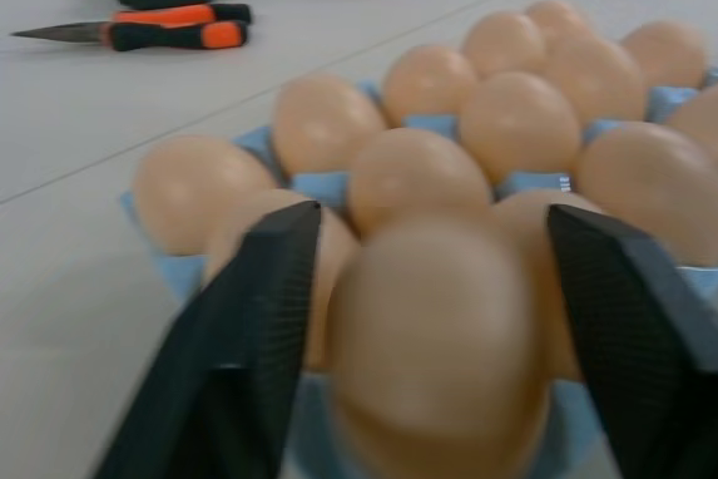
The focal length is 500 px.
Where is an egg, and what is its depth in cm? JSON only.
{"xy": [193, 177], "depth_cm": 14.2}
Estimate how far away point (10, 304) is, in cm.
16.4
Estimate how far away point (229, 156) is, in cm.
15.3
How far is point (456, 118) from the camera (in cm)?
17.5
